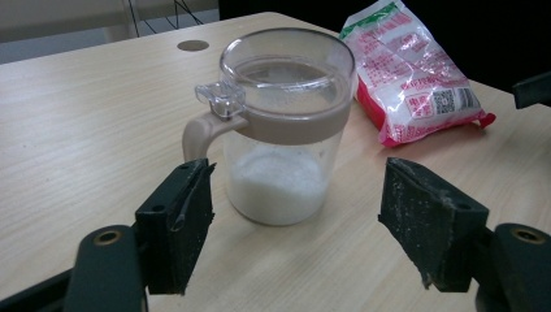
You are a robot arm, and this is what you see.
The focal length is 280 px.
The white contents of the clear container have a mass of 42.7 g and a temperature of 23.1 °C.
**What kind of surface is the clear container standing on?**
A light wood-look tabletop.

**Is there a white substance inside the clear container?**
Yes, there is.

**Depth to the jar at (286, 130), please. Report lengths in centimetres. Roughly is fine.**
Close to 14 centimetres.

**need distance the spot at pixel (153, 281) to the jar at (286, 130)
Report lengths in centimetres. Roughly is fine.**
9 centimetres or so.

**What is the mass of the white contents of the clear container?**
42.7 g

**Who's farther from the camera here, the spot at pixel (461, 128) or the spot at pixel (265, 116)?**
I think the spot at pixel (461, 128).

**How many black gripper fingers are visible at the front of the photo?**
There are two black gripper fingers.

